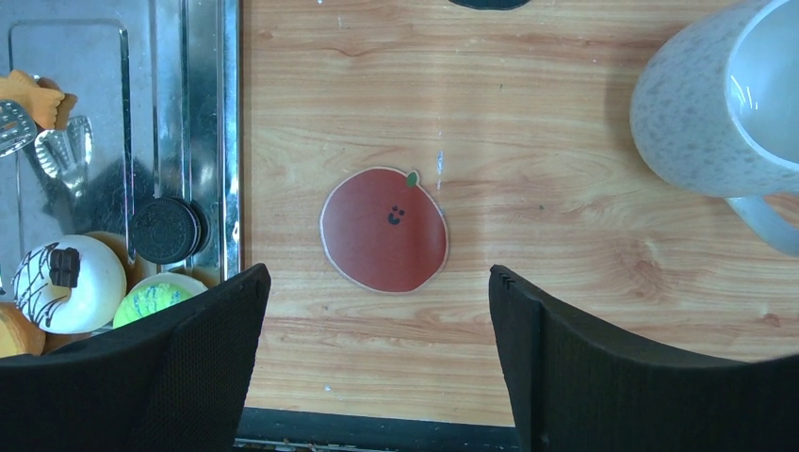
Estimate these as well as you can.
[request] 2 inches wide hole, the red apple coaster pass or not
Return JSON.
[reply] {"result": false}
[request] how far away is the white mug from the camera in this shot
I need it in inches. Return JSON.
[reply] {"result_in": 6.8}
